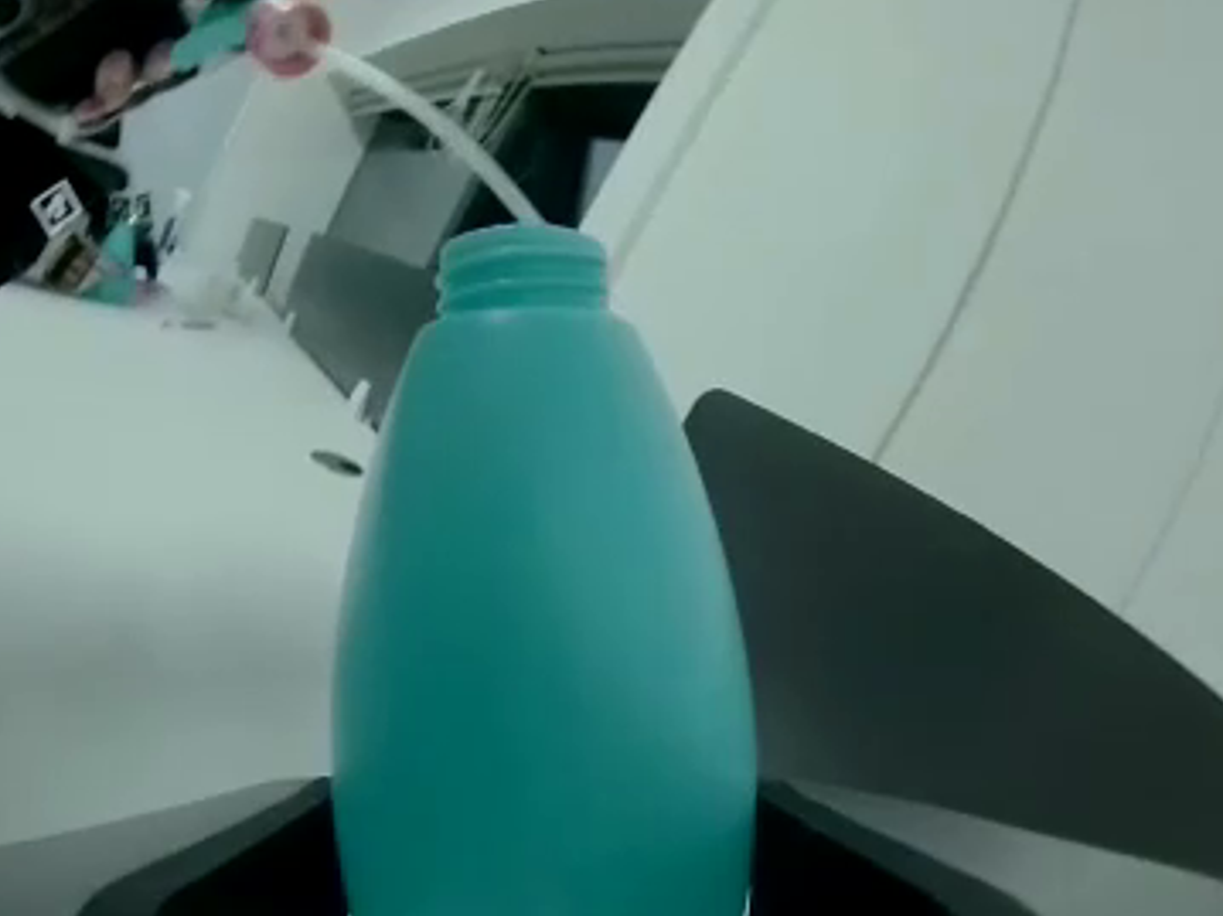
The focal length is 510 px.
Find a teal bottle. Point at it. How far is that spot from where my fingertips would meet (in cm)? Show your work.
Where the fingertips would meet: at (514, 752), depth ≈ 10.7 cm
Teal bottle: at (539, 679), depth ≈ 7.2 cm
Forward = object depth − fingertip depth = 7.2 − 10.7 = -3.5 cm
Right of the fingertips ≈ 0.6 cm
Down from the fingertips ≈ -2.9 cm
Straight-line distance = √(forward² + right² + down²) = √((-3.5)² + 0.6² + (-2.9)²) = 4.6 cm
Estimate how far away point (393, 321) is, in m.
0.715
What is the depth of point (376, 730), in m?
0.079
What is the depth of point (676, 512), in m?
0.083
